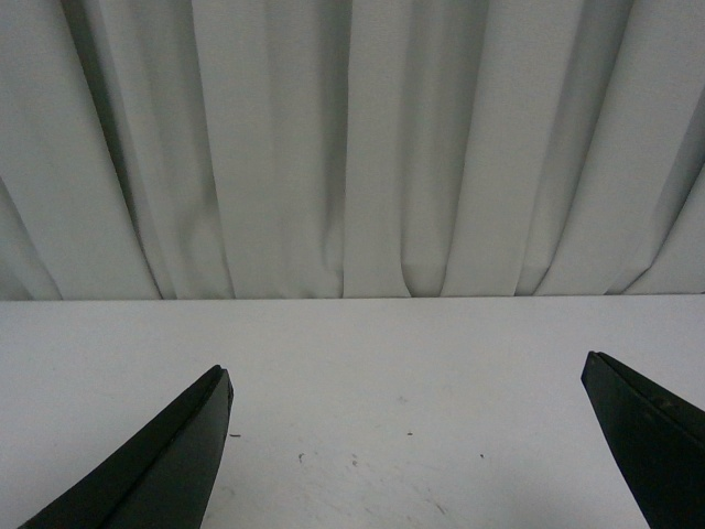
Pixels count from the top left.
Prompt: How far away does the spot at 137,228 sit from the point where this was shot? Don't use digits.
Response: Fifty-three centimetres.

Prompt: How far away does the spot at 405,449 sit from the point where this was shot? Don't use digits.
Response: Thirty-eight centimetres.

Prompt: How far away does the spot at 80,228 sit from the point where this was shot? Don't use digits.
Response: Fifty-one centimetres.

Prompt: How far away does the spot at 672,373 sit from the point where this was shot? Don't use digits.
Response: Forty-six centimetres.

Prompt: How far away does the spot at 510,100 sit from the point where this was shot? Don't use digits.
Response: Forty centimetres.

Prompt: How far away does the spot at 465,481 sit from the point where this was shot? Don't use digits.
Response: Thirty-six centimetres.

Prompt: Tell me if the spot at 199,62 is nearer to the camera than 70 centimetres. Reply YES or NO.
Response: YES.

